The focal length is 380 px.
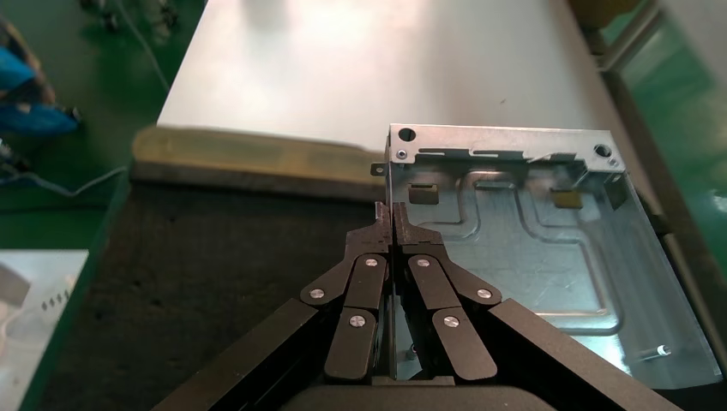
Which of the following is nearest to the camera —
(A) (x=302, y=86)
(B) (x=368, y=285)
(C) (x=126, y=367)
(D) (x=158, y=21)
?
(B) (x=368, y=285)

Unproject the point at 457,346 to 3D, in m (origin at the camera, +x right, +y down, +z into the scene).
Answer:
(0.019, 0.029, 0.080)

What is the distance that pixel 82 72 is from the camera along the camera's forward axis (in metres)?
1.484

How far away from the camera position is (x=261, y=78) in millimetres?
448

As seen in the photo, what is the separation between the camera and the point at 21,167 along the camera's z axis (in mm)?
1216

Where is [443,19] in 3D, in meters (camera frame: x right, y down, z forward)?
(0.115, -0.284, 0.553)

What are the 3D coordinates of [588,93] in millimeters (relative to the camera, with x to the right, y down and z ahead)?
(301, -157, 502)

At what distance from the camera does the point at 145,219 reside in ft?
0.945

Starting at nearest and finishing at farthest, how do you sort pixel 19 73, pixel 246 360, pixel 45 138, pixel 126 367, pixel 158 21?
pixel 246 360, pixel 126 367, pixel 19 73, pixel 45 138, pixel 158 21

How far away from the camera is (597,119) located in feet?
1.569

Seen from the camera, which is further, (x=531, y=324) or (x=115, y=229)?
(x=115, y=229)

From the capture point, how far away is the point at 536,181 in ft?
0.599

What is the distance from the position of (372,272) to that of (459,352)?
38 mm

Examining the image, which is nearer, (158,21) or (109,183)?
(109,183)

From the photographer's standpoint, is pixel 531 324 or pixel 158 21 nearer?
pixel 531 324

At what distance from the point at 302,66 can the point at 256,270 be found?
0.971 ft

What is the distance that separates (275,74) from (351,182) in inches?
8.59

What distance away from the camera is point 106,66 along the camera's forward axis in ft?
4.964

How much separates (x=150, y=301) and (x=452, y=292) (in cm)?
23.8

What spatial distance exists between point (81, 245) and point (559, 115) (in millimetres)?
1330

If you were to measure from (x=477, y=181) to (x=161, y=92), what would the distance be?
63.50 inches

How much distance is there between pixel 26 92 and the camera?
1.117m

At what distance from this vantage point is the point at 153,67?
5.031ft
